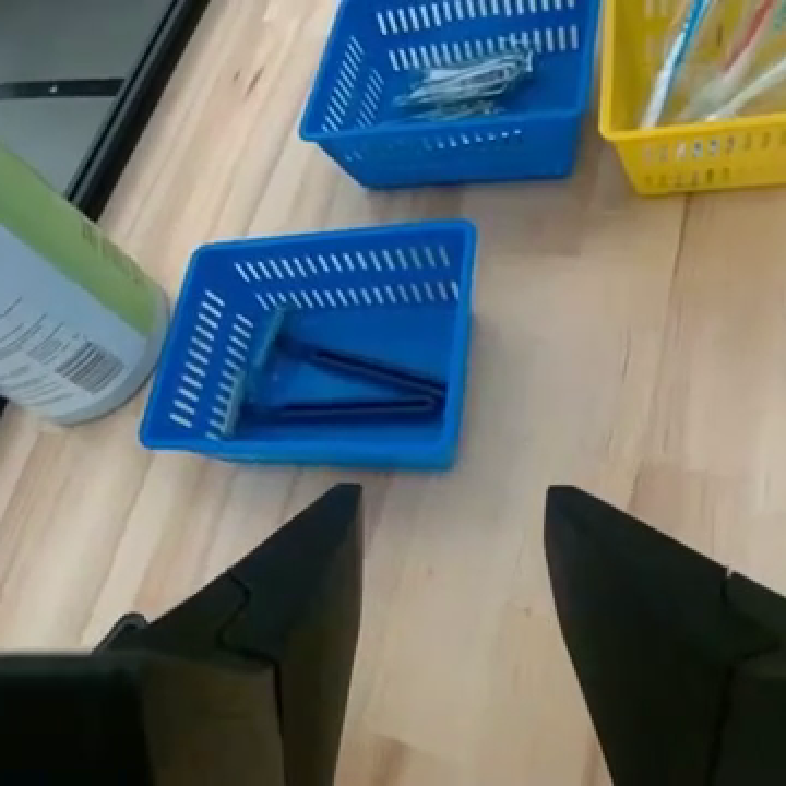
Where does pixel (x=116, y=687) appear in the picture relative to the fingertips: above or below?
below
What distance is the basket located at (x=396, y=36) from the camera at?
approx. 42.7 centimetres
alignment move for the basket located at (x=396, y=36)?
left 1.1 centimetres / up 11.7 centimetres
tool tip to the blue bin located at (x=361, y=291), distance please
approx. 27.4 centimetres
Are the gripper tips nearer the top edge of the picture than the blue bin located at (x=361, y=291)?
no
